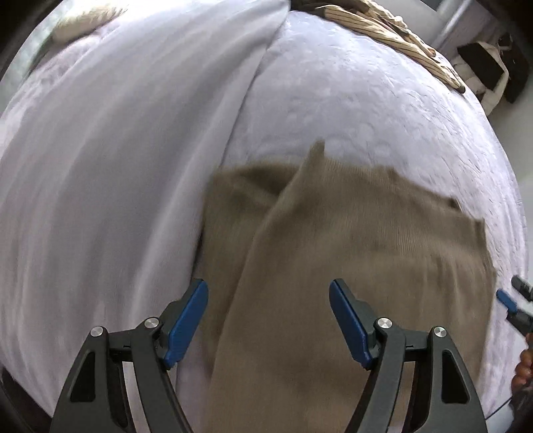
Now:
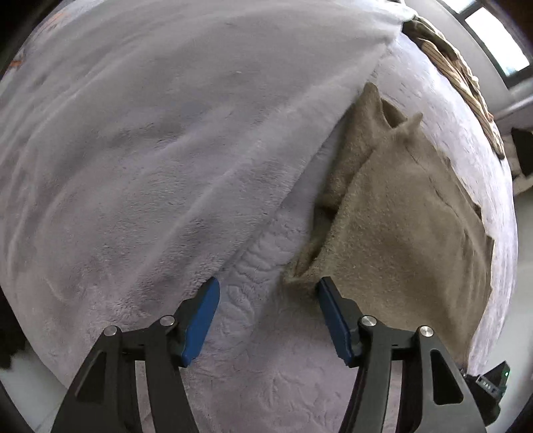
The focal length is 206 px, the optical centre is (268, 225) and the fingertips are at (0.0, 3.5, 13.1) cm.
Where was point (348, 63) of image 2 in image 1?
[197, 132]
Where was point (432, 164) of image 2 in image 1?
[357, 208]
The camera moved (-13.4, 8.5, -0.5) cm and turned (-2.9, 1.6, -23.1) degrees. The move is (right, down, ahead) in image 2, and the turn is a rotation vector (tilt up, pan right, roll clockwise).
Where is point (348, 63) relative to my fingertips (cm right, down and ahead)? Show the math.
Same point in image 1: (197, 132)
Lens distortion: too large to triangulate
Estimated depth ≈ 17.3 cm
Right of the camera ≈ 9.5 cm
Down from the camera ≈ -19.3 cm
From the fingertips = (right, down, depth) − fingertips = (9.5, -19.3, 17.3) − (0.0, 3.5, 13.1) = (9.5, -22.8, 4.2) cm
Between the fingers? no
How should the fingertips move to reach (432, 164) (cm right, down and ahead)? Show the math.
Same point in image 1: (357, 208)
Lens distortion: too large to triangulate
Estimated depth ≈ 19.5 cm
Right of the camera ≈ 21.3 cm
Down from the camera ≈ -8.0 cm
From the fingertips = (right, down, depth) − fingertips = (21.3, -8.0, 19.5) − (0.0, 3.5, 13.1) = (21.3, -11.5, 6.4) cm
Between the fingers? no
